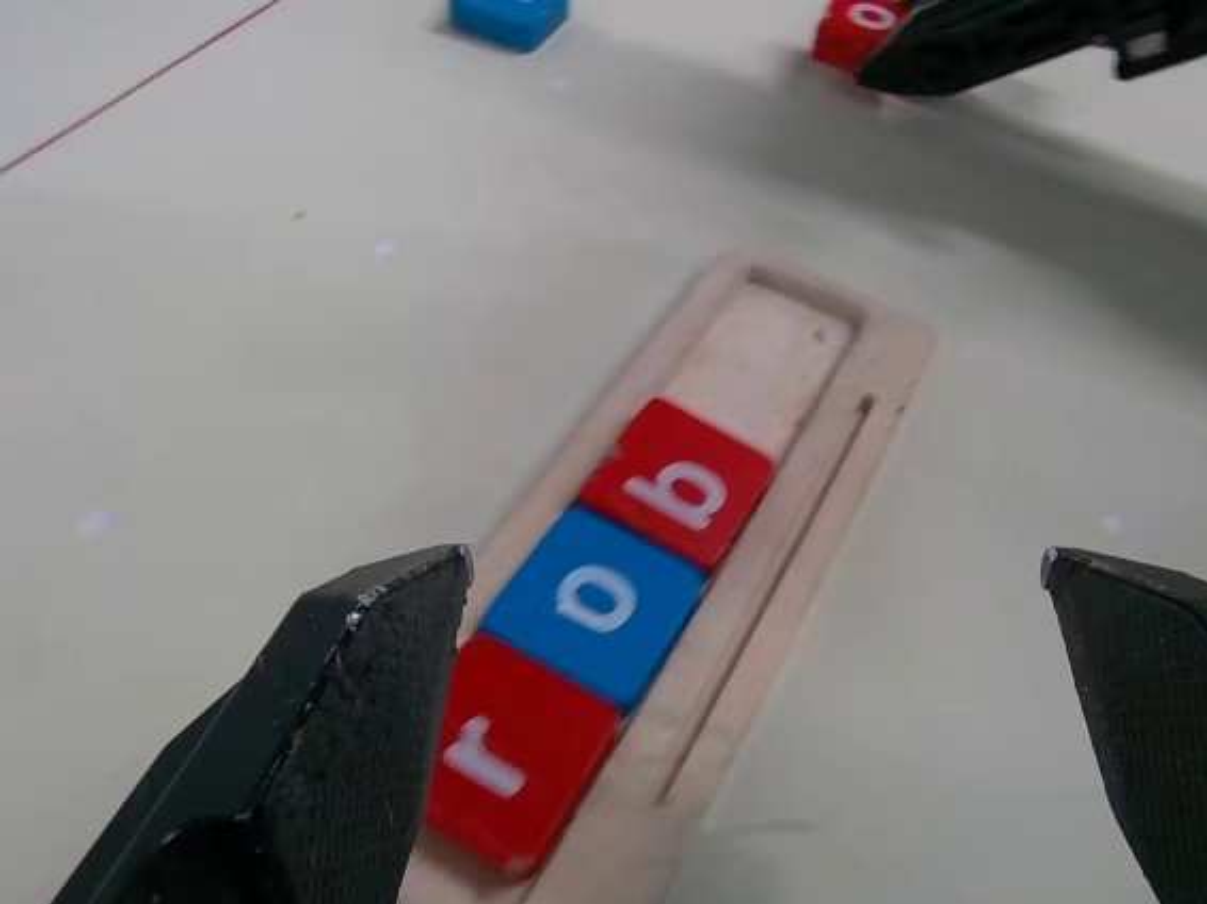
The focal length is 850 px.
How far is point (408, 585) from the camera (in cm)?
8.3
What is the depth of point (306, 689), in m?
0.07
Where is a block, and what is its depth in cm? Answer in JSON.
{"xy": [600, 602], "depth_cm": 15.3}
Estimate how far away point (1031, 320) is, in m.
0.21
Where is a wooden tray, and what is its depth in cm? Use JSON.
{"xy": [802, 367], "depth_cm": 19.4}
